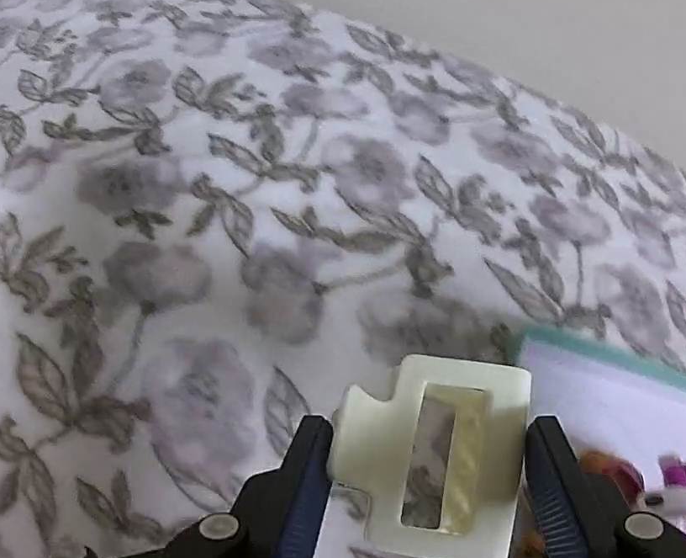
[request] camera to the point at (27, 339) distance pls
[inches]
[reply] 9.9 inches
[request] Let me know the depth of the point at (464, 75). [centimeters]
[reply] 44.7 centimeters
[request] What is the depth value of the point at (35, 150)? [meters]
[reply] 0.325 meters
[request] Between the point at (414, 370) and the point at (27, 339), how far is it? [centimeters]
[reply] 23.5 centimeters
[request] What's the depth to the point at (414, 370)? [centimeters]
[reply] 12.5 centimeters
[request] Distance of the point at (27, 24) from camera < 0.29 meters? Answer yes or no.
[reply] no
